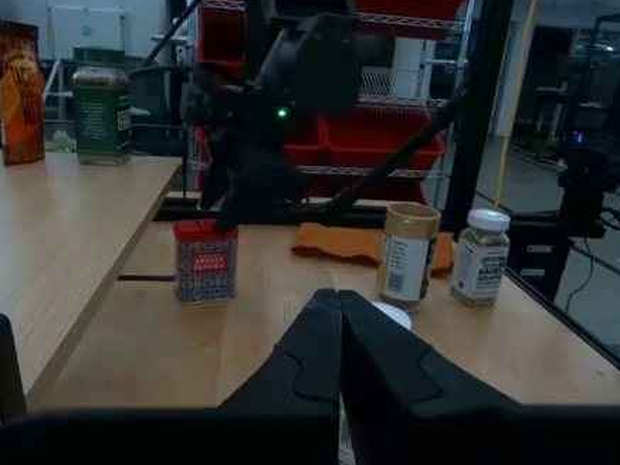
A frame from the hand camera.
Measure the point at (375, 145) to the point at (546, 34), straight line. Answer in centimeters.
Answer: 361.5
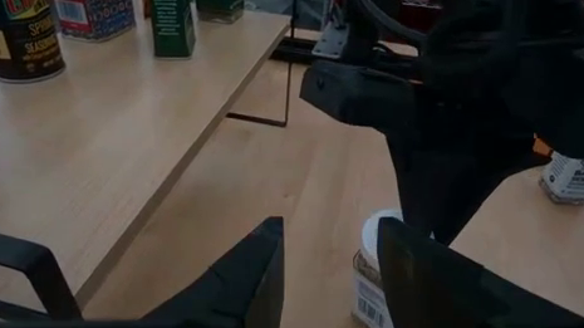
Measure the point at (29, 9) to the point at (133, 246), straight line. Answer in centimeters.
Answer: 20.8
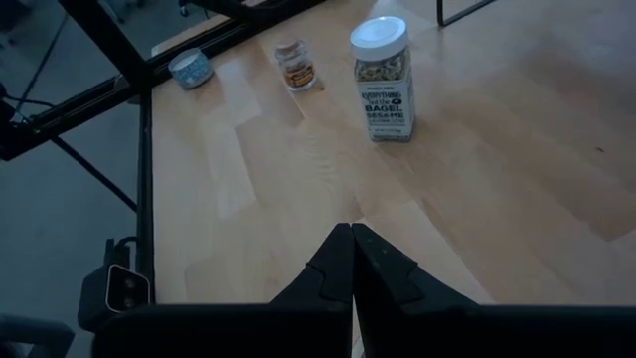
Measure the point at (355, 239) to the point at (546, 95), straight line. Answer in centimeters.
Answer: 31.3
